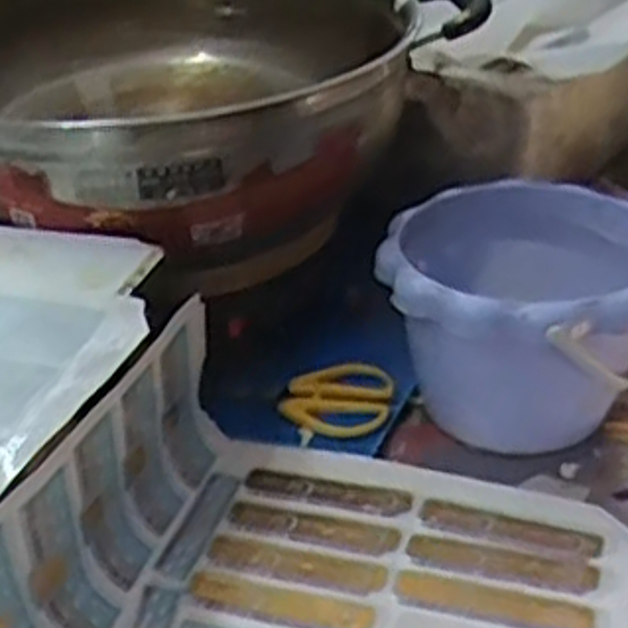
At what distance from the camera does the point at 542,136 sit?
2.616 feet

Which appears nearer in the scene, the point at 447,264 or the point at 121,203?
the point at 121,203

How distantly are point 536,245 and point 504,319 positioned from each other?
14.1 centimetres

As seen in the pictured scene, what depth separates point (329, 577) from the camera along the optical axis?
549 millimetres

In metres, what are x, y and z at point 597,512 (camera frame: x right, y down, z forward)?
(0.149, 0.105, 0.587)

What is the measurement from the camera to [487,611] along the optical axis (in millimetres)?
529

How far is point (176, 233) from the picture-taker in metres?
0.603

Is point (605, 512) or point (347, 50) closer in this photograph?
point (605, 512)

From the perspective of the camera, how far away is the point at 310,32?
0.741 meters

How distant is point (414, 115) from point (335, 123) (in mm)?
236

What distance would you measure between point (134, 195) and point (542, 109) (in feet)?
1.074

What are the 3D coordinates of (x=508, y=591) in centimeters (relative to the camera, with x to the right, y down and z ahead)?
(9.5, 13.6, 53.9)

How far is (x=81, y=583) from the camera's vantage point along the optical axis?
51.8 centimetres

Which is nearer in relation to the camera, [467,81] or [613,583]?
[613,583]

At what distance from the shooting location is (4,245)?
580mm

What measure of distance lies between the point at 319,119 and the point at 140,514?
0.224 meters

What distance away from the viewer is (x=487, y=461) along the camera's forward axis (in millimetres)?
629

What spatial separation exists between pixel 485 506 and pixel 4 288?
27.8cm

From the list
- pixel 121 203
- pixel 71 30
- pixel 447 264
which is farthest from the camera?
pixel 71 30

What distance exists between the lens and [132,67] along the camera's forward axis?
2.569ft

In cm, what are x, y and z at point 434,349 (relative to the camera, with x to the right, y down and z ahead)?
(6.5, 2.0, 60.2)

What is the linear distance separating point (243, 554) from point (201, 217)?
0.180m

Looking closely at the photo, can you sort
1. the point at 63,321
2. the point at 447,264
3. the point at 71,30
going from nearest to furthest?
the point at 63,321, the point at 447,264, the point at 71,30
